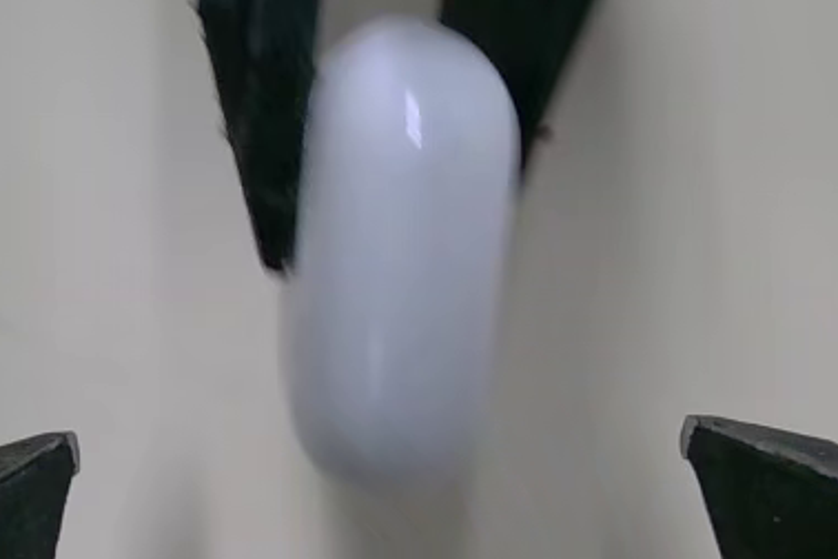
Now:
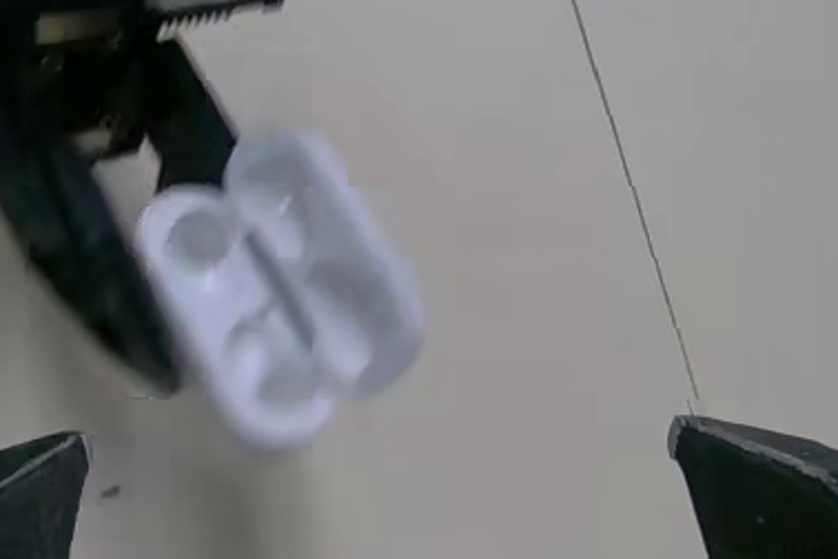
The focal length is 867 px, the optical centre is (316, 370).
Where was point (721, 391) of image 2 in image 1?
out of view
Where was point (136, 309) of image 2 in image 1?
moved
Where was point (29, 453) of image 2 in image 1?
on the gripper
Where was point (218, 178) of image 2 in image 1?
moved
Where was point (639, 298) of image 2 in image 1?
out of view
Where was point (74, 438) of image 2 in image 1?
on the gripper
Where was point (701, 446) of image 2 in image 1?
on the gripper
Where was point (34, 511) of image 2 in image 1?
on the gripper
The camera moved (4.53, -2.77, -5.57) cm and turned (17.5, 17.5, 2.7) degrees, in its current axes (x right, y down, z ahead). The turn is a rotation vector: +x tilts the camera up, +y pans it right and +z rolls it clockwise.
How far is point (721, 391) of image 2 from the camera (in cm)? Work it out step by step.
Match in image 1: out of view, so can't triangulate
Depth: about 34.7 cm
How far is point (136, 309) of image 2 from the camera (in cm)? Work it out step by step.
Match in image 1: it moved, so can't triangulate
Depth: about 16.3 cm
